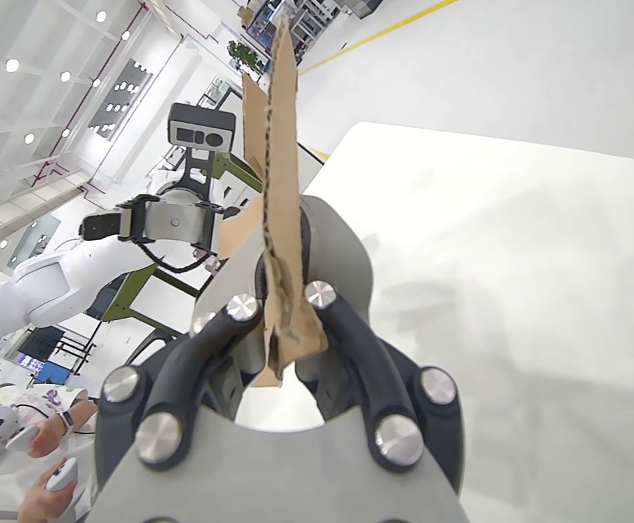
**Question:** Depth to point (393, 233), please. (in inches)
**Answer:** 15.0 in

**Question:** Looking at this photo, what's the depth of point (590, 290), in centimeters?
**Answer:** 20.3 cm

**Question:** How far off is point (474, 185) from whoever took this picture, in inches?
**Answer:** 12.3 in

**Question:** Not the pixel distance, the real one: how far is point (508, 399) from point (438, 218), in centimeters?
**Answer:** 17.9 cm

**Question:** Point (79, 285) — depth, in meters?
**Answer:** 0.467 m

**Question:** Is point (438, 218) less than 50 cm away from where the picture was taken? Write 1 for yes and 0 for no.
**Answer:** 1

